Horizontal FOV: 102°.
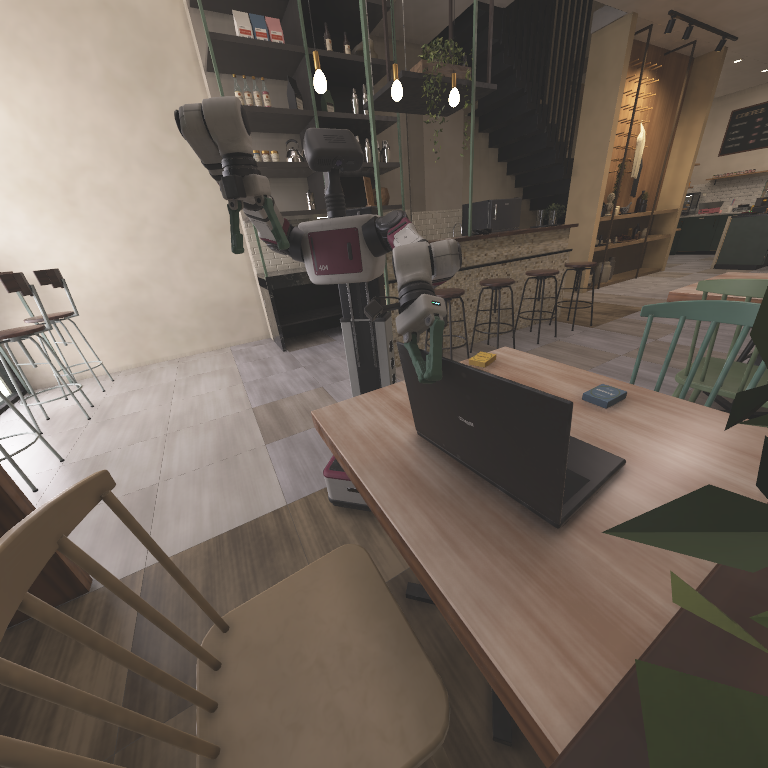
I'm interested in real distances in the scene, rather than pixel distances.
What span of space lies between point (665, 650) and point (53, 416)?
13.247 feet

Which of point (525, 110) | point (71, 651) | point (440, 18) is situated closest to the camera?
point (71, 651)

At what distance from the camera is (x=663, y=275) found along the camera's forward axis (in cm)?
584.0

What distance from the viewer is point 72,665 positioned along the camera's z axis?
1.02 meters

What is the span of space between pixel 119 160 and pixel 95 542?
3685 millimetres

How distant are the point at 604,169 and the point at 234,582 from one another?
20.359ft

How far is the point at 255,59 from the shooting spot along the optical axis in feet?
9.71

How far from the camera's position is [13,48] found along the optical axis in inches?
103.02

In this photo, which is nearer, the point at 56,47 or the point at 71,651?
the point at 71,651

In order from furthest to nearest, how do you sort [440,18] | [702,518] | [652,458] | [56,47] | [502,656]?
[440,18] → [56,47] → [652,458] → [502,656] → [702,518]

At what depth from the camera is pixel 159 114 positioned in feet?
10.37

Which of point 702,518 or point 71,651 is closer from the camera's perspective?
point 702,518

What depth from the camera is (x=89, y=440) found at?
7.620ft

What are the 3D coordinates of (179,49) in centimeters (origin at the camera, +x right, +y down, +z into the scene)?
(-203.3, -332.6, 307.7)

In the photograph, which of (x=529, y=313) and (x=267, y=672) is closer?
(x=267, y=672)

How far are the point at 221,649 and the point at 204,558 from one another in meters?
0.86

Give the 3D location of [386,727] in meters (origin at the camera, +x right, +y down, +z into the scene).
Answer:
(0.004, 0.564, 0.508)

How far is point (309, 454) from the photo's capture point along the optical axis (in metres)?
1.92

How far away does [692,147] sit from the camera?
17.588ft

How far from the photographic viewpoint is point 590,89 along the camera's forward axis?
168.03 inches

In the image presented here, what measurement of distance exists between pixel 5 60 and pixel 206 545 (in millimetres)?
4388

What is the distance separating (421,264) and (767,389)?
1.616 feet

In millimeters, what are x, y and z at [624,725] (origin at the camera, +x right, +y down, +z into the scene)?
(95, 136, 123)
